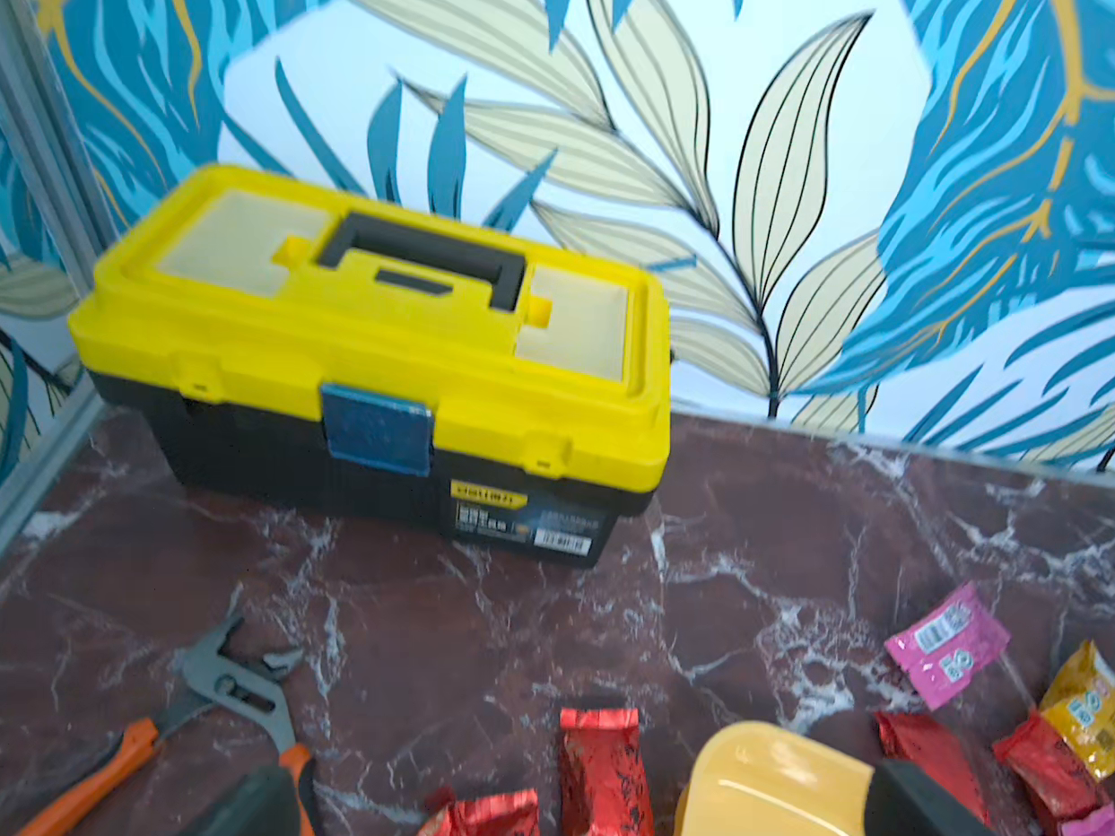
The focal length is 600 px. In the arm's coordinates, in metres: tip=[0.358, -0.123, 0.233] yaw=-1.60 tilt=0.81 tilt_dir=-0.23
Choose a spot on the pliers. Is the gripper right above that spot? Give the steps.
Pliers: pixel (225, 683)
Going straight down, the gripper lands at: (487, 697)
Offset right in the picture: about -0.145 m
Offset up in the picture: about 0.010 m
Picture right, in the arm's axes = (cos(yaw), sin(yaw)) = (cos(-1.60), sin(-1.60)) = (-0.029, -1.000)
Picture up, in the arm's axes = (-sin(yaw), cos(yaw)) = (1.000, -0.029)
Move = offset right * picture right + offset up * picture up = -0.145 * (-0.029, -1.000) + 0.010 * (1.000, -0.029) = (0.014, 0.145) m
Target = tip + move = (0.358, -0.123) + (0.014, 0.145) = (0.372, 0.022) m
Distance to move = sqrt(0.014^2 + 0.145^2) = 0.146 m
Lined up (within 0.02 m)? 0.146 >= 0.02, so no
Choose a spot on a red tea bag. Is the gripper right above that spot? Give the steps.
Red tea bag: pixel (608, 806)
Going straight down, the gripper lands at: (487, 697)
Offset right in the picture: about 0.067 m
Offset up in the picture: about -0.052 m
Picture right, in the arm's axes = (cos(yaw), sin(yaw)) = (cos(-1.60), sin(-1.60)) = (-0.029, -1.000)
Picture up, in the arm's axes = (-sin(yaw), cos(yaw)) = (1.000, -0.029)
Move = offset right * picture right + offset up * picture up = 0.067 * (-0.029, -1.000) + (-0.052) * (1.000, -0.029) = (-0.054, -0.065) m
Target = tip + move = (0.358, -0.123) + (-0.054, -0.065) = (0.304, -0.188) m
Distance to move = sqrt((-0.054)^2 + (-0.065)^2) = 0.085 m
Lined up (within 0.02 m)? 0.085 >= 0.02, so no
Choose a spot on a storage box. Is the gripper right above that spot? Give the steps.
Storage box: pixel (357, 354)
Going straight down, the gripper lands at: (487, 697)
Offset right in the picture: about -0.080 m
Offset up in the picture: about 0.165 m
Picture right, in the arm's axes = (cos(yaw), sin(yaw)) = (cos(-1.60), sin(-1.60)) = (-0.029, -1.000)
Picture up, in the arm's axes = (-sin(yaw), cos(yaw)) = (1.000, -0.029)
Move = offset right * picture right + offset up * picture up = -0.080 * (-0.029, -1.000) + 0.165 * (1.000, -0.029) = (0.167, 0.075) m
Target = tip + move = (0.358, -0.123) + (0.167, 0.075) = (0.525, -0.048) m
Distance to move = sqrt(0.167^2 + 0.075^2) = 0.183 m
Lined up (within 0.02 m)? 0.183 >= 0.02, so no
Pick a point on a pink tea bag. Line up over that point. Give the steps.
Pink tea bag: pixel (954, 639)
Going straight down, the gripper lands at: (487, 697)
Offset right in the picture: about 0.338 m
Offset up in the picture: about 0.031 m
Picture right, in the arm's axes = (cos(yaw), sin(yaw)) = (cos(-1.60), sin(-1.60)) = (-0.029, -1.000)
Picture up, in the arm's axes = (-sin(yaw), cos(yaw)) = (1.000, -0.029)
Move = offset right * picture right + offset up * picture up = 0.338 * (-0.029, -1.000) + 0.031 * (1.000, -0.029) = (0.021, -0.339) m
Target = tip + move = (0.358, -0.123) + (0.021, -0.339) = (0.379, -0.462) m
Distance to move = sqrt(0.021^2 + (-0.339)^2) = 0.340 m
Lined up to begin with (within 0.02 m)? 0.340 >= 0.02, so no
